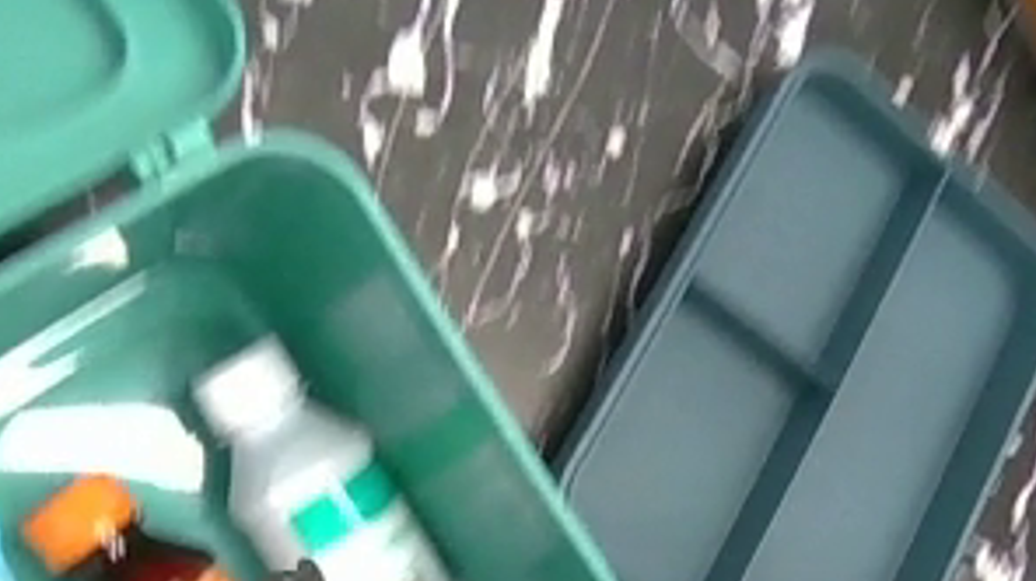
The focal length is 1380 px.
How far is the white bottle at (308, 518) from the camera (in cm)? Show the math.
Physical size ≈ 4.1 cm
Edges: (257, 549), (383, 473)
Apparent size = √((383 − 257)² + (549 − 473)²) = 147 px
Depth = focal length × physical size / apparent size = 1380 × 4.1 / 147 = 38.5 cm
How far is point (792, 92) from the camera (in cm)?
50.0
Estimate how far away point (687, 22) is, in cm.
51.2
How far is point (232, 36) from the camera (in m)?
0.32
